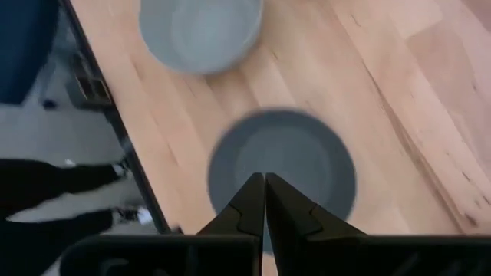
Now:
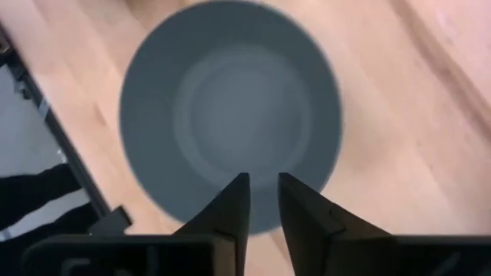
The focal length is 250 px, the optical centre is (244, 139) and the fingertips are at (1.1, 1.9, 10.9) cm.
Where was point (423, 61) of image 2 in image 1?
[405, 152]
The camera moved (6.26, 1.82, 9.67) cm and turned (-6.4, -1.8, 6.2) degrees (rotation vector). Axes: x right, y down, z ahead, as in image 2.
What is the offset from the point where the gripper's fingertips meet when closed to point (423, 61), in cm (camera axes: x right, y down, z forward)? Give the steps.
In image 1: (405, 152)
Lens distortion: small
With the camera's turn undone = (405, 152) rotated by (6.4, 1.8, -6.2) degrees = (416, 106)
Parallax in y = 106 - 61 = 45 px
Pixels from centre = 106 - 139 = -33 px
Depth = (focal length * move down - pixels from centre * move ahead) / parallax = (250 * 1.82 - (-33) * 9.67) / 45 = (455 - (-319.11)) / 45 = 774.11 / 45 = 17.2 cm
Right of the camera: about 12.5 cm
Down from the camera: about -5.4 cm
Offset = (right, down, depth) - fingertips = (12.5, -5.4, 17.2) - (1.1, 1.9, 10.9) = (11.4, -7.3, 6.3) cm
Between the fingers? no
